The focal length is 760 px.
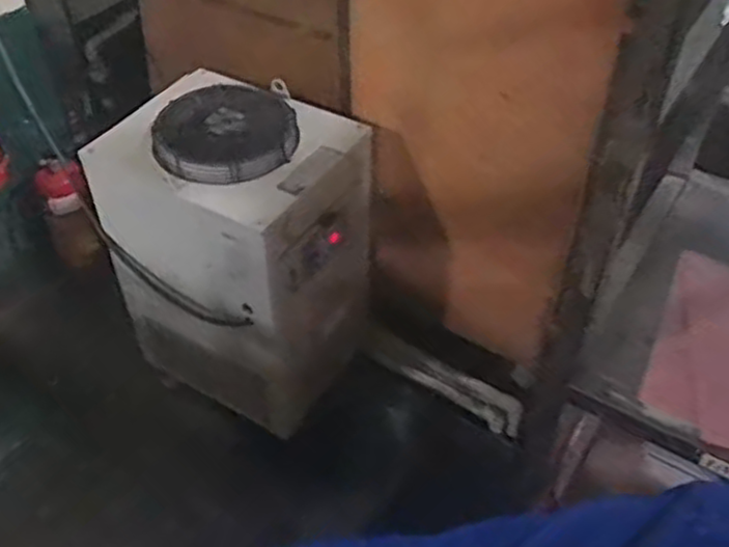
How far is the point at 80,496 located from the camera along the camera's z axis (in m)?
1.749

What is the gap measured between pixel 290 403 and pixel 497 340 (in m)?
0.476

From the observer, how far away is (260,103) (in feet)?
4.674

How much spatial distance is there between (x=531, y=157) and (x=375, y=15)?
14.92 inches

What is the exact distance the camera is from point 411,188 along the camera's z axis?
1.546m

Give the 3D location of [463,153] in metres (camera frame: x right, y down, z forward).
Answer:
(0.186, -0.229, 1.455)

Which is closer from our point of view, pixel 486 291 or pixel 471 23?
pixel 471 23

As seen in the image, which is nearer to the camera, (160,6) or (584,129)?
(584,129)

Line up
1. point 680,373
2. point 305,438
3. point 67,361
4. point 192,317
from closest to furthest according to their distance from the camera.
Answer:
1. point 680,373
2. point 192,317
3. point 305,438
4. point 67,361

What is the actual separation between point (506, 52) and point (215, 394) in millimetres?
976

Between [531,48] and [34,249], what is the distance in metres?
1.346

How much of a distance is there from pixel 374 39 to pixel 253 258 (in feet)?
1.488

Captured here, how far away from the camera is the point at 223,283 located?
1.413 metres

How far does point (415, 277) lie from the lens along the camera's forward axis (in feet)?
5.459

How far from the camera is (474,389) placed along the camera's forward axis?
171.0 centimetres

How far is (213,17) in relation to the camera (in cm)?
159.2

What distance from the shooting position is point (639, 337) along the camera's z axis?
3.386 feet

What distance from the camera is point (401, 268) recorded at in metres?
1.647

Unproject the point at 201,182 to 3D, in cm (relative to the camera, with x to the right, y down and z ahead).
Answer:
(-28.7, -16.1, 132.5)

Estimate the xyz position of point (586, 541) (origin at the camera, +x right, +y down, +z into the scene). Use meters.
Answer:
(0.072, 0.088, 0.252)

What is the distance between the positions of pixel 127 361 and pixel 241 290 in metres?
0.645

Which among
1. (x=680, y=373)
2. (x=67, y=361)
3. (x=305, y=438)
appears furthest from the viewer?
(x=67, y=361)

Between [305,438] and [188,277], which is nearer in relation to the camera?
[188,277]
